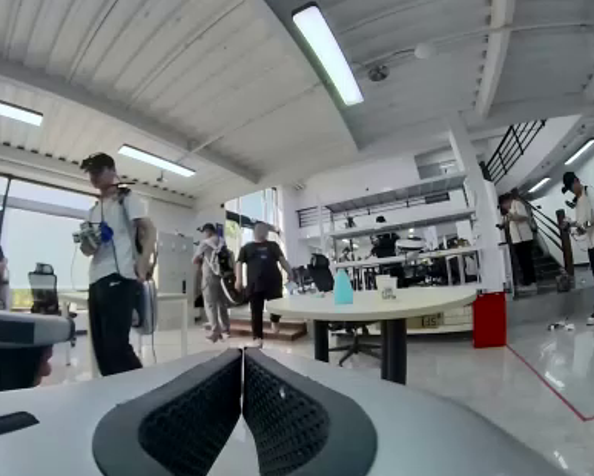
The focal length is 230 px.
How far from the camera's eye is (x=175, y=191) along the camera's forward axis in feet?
15.16

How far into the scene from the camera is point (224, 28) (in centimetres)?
147.9

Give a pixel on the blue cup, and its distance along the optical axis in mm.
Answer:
(343, 287), 956 mm

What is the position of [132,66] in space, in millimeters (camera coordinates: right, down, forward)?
(-1465, -1680, 1536)

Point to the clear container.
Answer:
[390, 287]

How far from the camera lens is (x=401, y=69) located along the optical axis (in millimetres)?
2213

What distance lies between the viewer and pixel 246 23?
1485mm

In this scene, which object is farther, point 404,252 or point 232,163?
point 232,163

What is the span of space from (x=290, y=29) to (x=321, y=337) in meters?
2.29

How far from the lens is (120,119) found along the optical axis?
1.95 m

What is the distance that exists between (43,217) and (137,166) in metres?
1.92

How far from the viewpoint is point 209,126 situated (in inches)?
108.27

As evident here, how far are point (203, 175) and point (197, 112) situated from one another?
184.2 cm

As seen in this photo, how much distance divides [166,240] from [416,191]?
420.5 cm

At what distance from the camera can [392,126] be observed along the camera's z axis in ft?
10.84

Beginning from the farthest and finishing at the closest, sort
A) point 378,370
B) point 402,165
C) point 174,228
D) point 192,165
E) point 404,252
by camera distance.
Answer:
point 402,165 > point 174,228 > point 192,165 > point 404,252 > point 378,370

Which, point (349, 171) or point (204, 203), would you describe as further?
point (349, 171)

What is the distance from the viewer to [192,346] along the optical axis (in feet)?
9.33

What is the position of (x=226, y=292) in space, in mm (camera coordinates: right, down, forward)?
(-968, 776, 3091)
